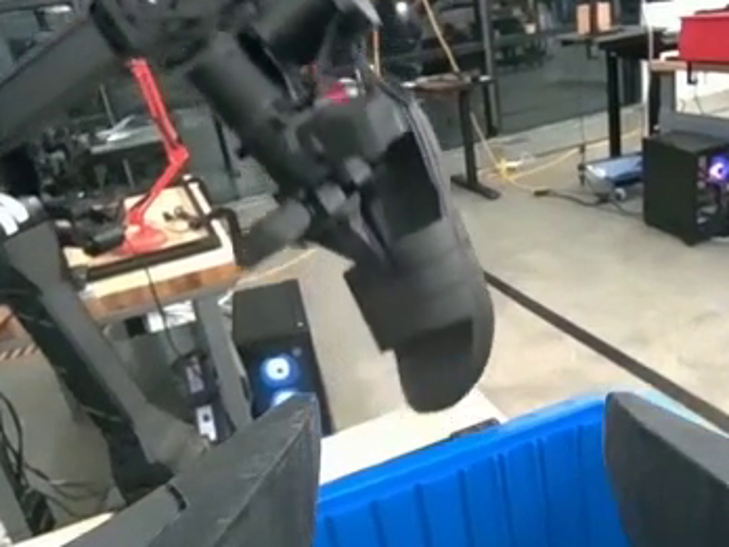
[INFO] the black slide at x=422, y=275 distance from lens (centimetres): 53.5
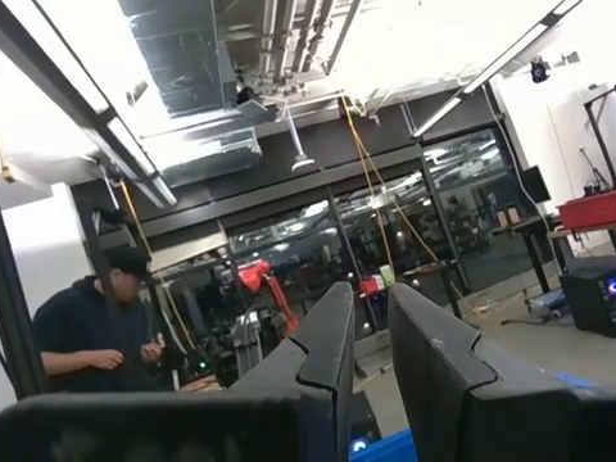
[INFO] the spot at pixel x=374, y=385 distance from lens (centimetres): 393.5
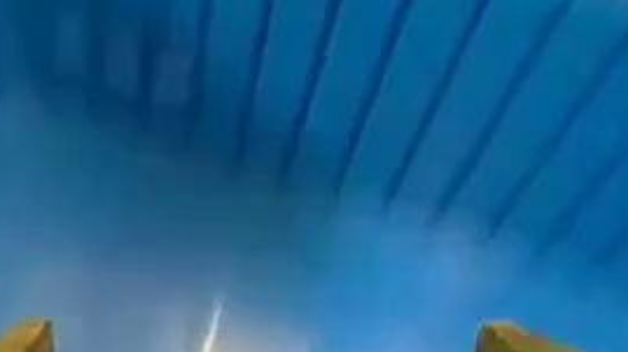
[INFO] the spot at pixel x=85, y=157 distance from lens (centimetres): 44.5
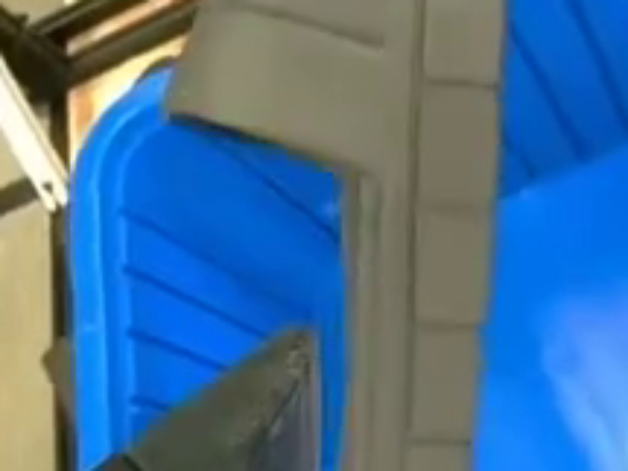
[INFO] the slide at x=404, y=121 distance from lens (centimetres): 19.2
